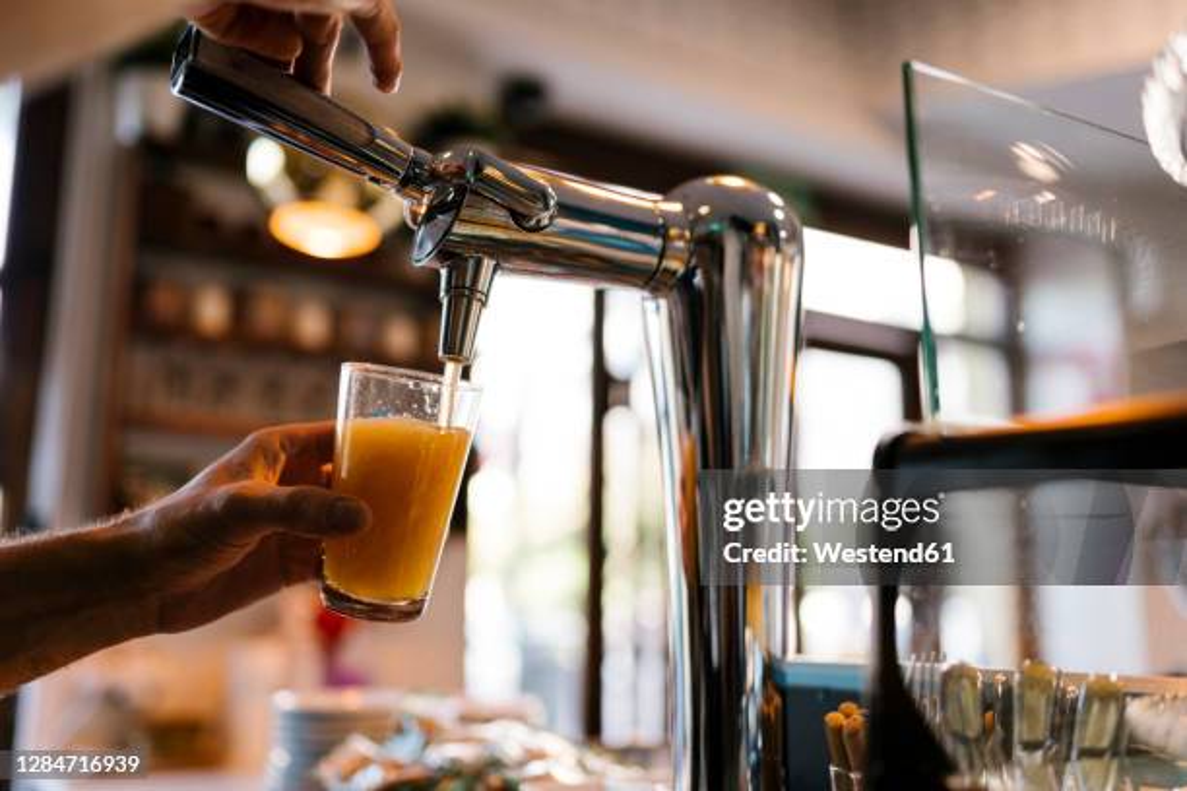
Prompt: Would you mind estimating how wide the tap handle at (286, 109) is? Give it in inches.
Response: 1.0 in

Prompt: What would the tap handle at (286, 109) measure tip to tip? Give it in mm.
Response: 117 mm

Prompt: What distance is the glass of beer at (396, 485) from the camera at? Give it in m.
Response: 0.914 m

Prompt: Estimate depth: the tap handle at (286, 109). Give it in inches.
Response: 31.8 in

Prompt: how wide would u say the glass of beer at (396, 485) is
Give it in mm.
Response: 63 mm

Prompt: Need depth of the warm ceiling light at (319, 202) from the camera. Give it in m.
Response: 2.851 m

